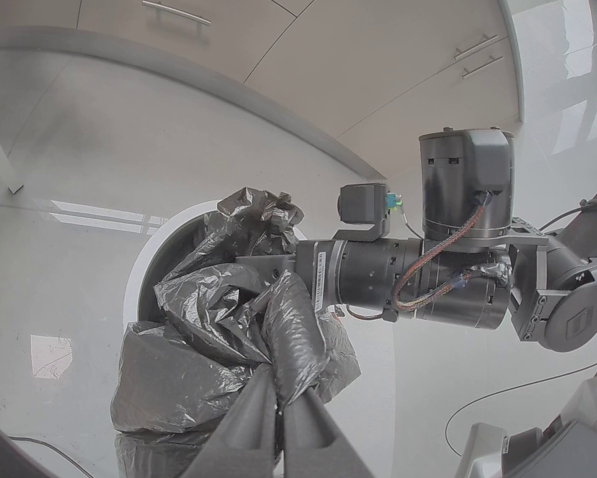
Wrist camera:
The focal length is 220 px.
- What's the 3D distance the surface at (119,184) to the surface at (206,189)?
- In the real scene, the surface at (119,184) and the surface at (206,189) are separated by 19.2cm, point to point.
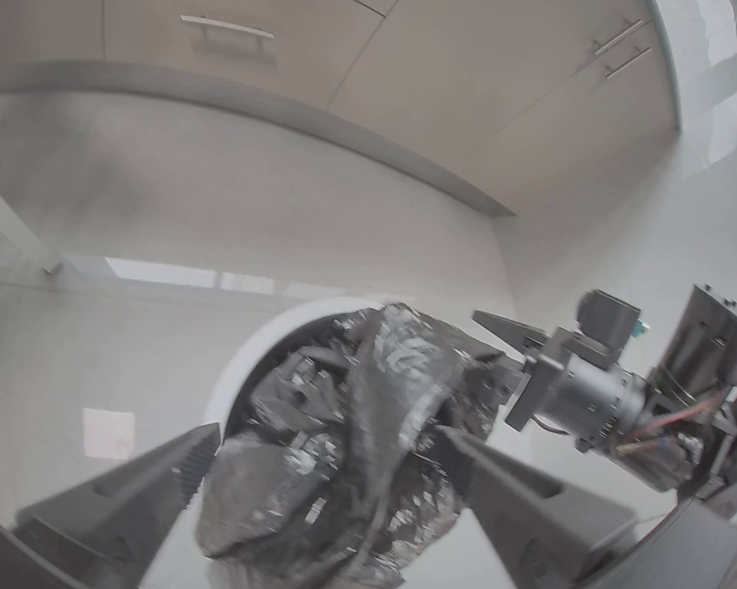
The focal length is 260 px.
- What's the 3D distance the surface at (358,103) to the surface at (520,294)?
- In the real scene, the surface at (358,103) and the surface at (520,294) are separated by 80.4cm, point to point.
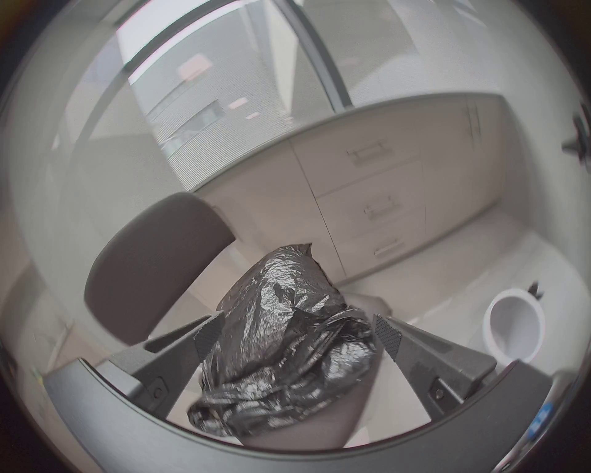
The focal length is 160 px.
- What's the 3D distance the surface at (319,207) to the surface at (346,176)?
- In the real scene, the surface at (319,207) and the surface at (346,176) are separated by 14.1cm, point to point.
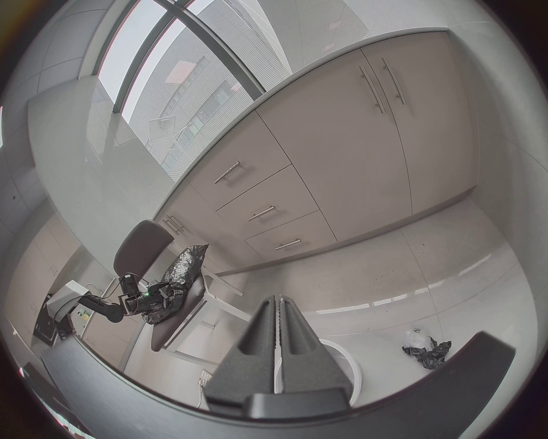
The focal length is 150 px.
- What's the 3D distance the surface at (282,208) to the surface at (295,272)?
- In the real scene, the surface at (282,208) and the surface at (295,272) are separated by 44.8cm, point to point.
